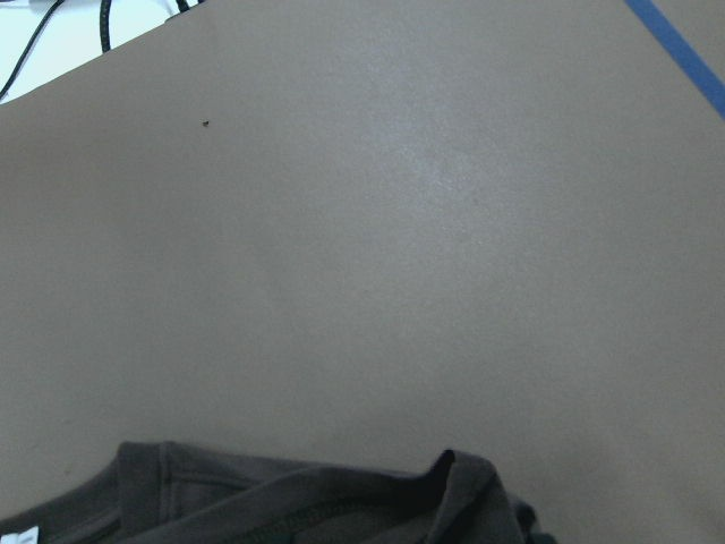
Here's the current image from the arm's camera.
Which sits in front relative to the camera, the surface at (598,30) or the surface at (596,320)?
surface at (596,320)
Which sits in front relative to the camera, the surface at (606,117) or the surface at (30,105)?
surface at (606,117)
Estimate how far from the lens the surface at (634,169) is. Give it in cm. Number only.
22.6
what depth is the surface at (461,95) at
Give it in cm. Number only.
25.4
